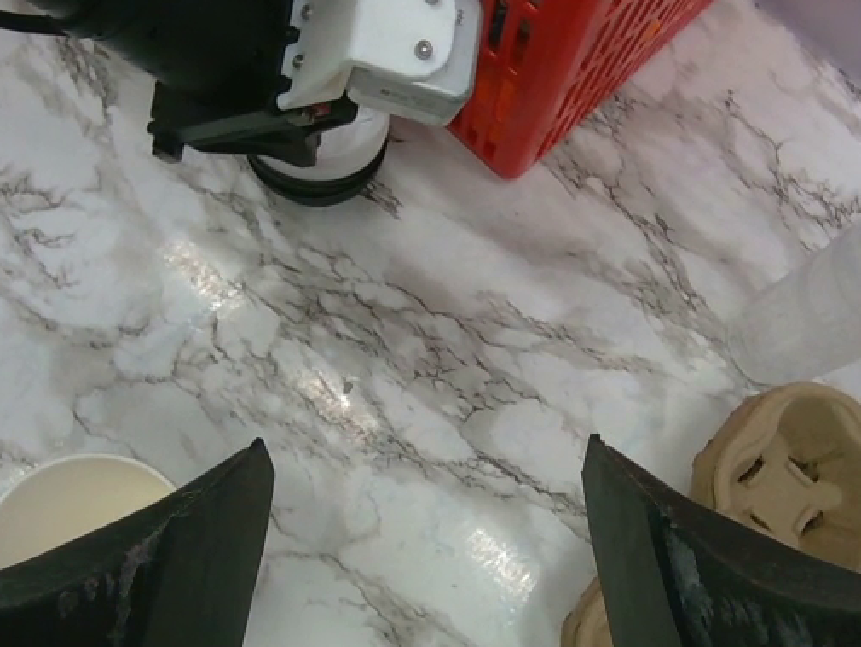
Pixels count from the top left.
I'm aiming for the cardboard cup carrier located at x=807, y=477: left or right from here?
right

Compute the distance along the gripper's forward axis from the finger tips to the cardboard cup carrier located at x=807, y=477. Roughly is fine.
12 centimeters

